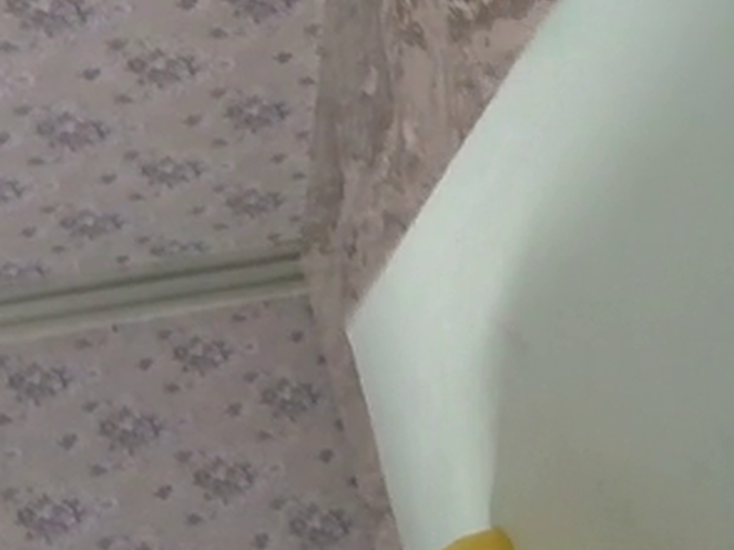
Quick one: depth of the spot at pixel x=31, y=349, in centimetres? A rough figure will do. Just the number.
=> 86
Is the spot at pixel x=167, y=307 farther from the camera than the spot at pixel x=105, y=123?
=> Yes
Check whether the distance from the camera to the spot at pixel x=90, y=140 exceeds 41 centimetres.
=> Yes
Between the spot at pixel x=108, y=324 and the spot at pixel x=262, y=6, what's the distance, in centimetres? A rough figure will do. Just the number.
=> 35
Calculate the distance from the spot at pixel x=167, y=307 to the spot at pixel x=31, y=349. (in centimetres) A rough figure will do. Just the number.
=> 11
